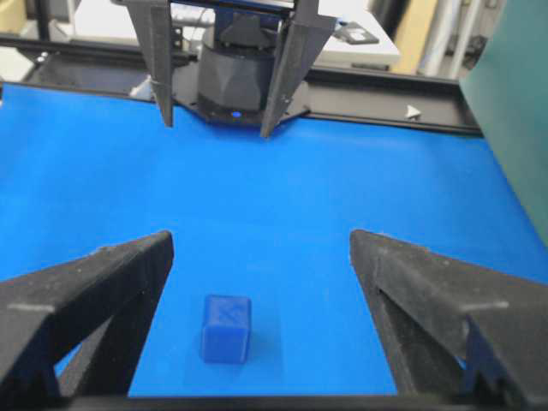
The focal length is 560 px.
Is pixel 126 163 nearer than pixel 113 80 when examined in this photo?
Yes

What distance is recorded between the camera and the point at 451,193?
69.3 centimetres

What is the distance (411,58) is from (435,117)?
61.85 inches

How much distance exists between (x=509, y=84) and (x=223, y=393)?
606 mm

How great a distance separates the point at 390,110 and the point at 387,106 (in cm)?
1.2

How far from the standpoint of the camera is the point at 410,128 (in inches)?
31.67

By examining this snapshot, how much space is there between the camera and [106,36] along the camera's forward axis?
998 millimetres

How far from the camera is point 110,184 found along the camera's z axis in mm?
612

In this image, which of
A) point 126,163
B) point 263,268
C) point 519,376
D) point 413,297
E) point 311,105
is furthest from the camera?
point 311,105

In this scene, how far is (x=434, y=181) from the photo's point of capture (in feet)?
2.325

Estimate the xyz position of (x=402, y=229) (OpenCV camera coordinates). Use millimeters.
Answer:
(146, 18, 621)

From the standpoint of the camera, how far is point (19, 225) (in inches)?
21.29

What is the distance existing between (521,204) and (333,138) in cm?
25.2

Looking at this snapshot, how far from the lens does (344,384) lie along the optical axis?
0.450 metres

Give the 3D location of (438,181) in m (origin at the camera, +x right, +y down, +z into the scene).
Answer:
(0.214, -0.040, 0.708)

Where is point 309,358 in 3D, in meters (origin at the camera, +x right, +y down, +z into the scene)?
(0.032, 0.121, 0.466)

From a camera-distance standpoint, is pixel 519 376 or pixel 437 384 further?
pixel 437 384

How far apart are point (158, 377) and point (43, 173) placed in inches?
11.63

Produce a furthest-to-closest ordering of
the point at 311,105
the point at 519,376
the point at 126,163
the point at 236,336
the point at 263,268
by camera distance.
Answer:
1. the point at 311,105
2. the point at 126,163
3. the point at 263,268
4. the point at 236,336
5. the point at 519,376

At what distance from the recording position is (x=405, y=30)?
2.221m

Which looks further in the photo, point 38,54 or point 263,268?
point 38,54

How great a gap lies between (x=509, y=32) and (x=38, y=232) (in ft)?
2.284

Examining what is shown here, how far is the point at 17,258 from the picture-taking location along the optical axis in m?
0.507
